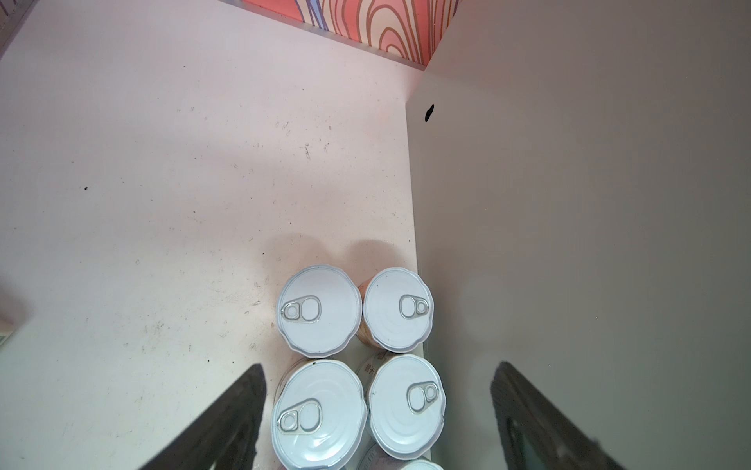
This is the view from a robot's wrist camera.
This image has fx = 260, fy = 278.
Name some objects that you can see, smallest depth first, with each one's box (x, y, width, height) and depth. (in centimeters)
white tin can: [271, 359, 96, 111]; 20.7 cm
white tin can: [277, 265, 84, 93]; 23.0 cm
white tin can: [366, 354, 80, 106]; 23.3 cm
white tin can: [357, 268, 77, 85]; 25.6 cm

